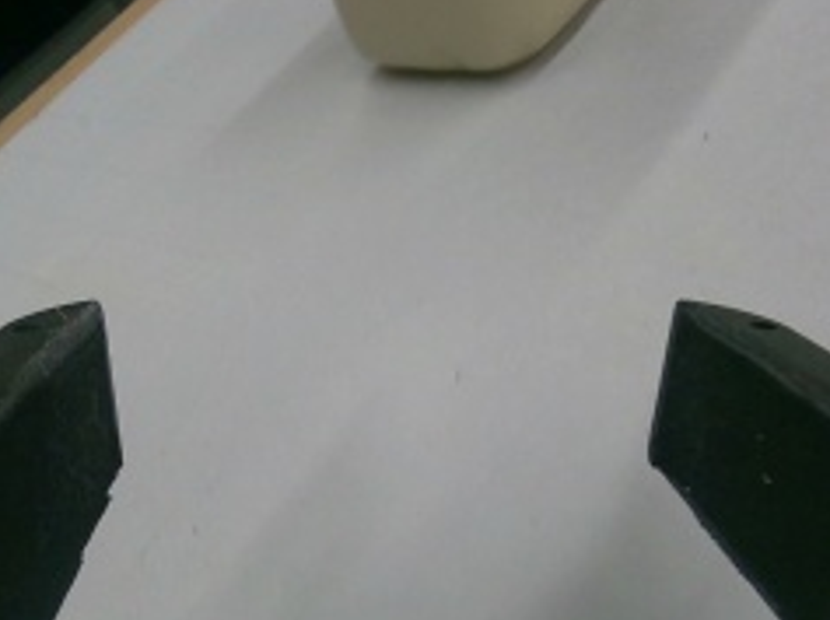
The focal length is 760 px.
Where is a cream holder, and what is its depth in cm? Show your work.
Position in the image: (464, 22)
Edges: (344, 26), (569, 26)
Size in the image = 569 - 344 = 225 px
Real size ≈ 7.2 cm
Distance from the camera = focal length × real size / size in the image = 760 × 7.2 / 225 = 24.3 cm
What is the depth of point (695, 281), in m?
0.164
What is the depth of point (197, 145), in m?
0.304
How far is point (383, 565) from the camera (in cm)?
15.3
